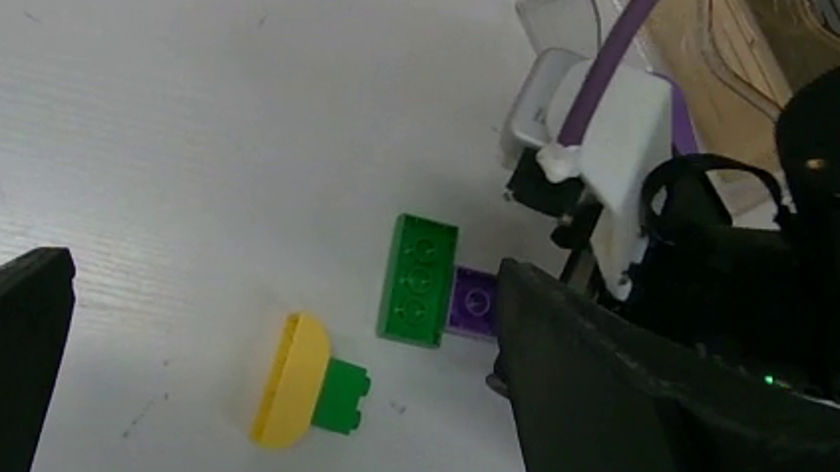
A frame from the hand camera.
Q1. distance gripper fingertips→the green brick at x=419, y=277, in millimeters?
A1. 262 millimetres

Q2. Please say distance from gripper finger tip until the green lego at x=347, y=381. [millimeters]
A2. 225 millimetres

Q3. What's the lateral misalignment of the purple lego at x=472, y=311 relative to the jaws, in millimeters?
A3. right by 87 millimetres

